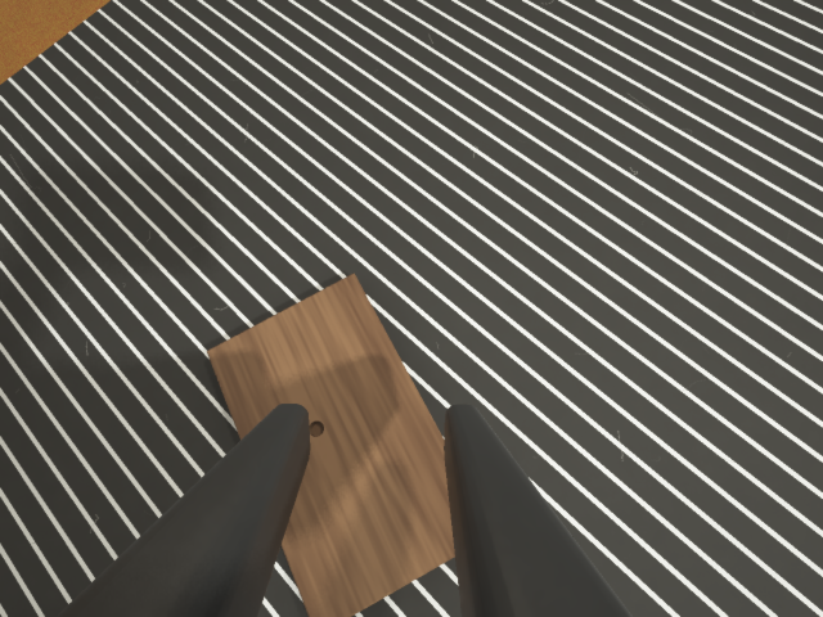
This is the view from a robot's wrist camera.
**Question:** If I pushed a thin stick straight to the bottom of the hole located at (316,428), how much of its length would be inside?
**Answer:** 3 millimeters

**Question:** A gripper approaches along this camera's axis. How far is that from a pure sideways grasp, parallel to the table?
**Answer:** 69 degrees

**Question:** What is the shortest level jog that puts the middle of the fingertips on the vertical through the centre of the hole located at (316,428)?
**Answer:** 25 millimeters

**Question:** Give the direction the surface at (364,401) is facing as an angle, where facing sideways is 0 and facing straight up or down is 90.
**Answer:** 90 degrees

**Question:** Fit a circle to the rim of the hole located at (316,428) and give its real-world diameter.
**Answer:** 4 millimeters

